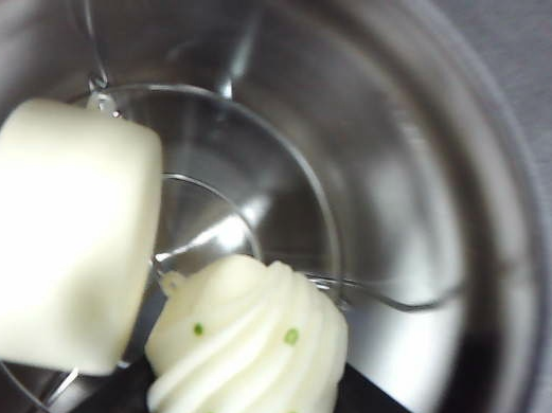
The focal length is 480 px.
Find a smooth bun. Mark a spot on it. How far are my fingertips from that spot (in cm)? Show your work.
Where the fingertips would meet: at (240, 367), depth ≈ 12.3 cm
Smooth bun: at (59, 238), depth ≈ 9.5 cm
Forward = object depth - fingertip depth = 9.5 - 12.3 = -2.8 cm
Right of the fingertips ≈ -3.6 cm
Down from the fingertips ≈ -3.2 cm
Total distance = √(forward² + right² + down²) = √((-2.8)² + (-3.6)² + (-3.2)²) = 5.6 cm
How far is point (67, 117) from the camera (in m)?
0.10
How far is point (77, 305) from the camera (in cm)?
10.0
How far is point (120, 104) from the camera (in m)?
0.18
